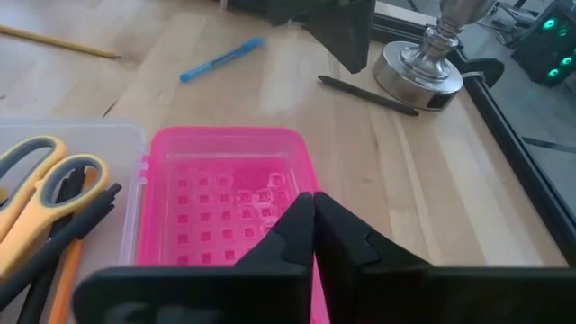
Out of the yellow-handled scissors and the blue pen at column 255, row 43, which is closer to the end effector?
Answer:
The yellow-handled scissors
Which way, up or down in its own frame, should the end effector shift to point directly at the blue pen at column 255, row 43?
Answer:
Up
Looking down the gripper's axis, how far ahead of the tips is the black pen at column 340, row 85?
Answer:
Roughly 31.1 cm
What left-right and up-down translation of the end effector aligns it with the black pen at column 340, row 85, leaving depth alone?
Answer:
Right 6.1 cm and up 1.2 cm
